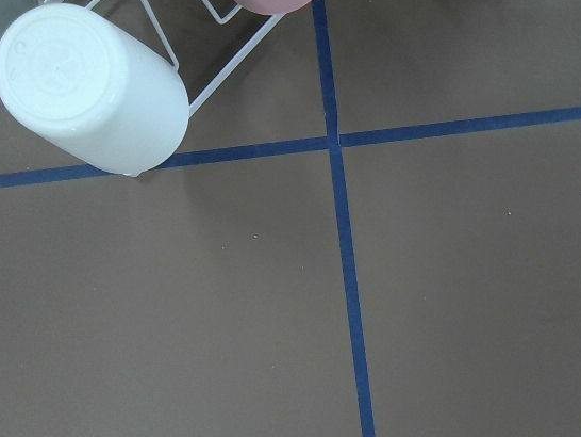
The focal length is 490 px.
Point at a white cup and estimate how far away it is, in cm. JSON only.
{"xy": [76, 78], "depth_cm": 20.9}
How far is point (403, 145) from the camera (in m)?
0.373
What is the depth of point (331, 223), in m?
0.374
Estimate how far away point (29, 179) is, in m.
0.369
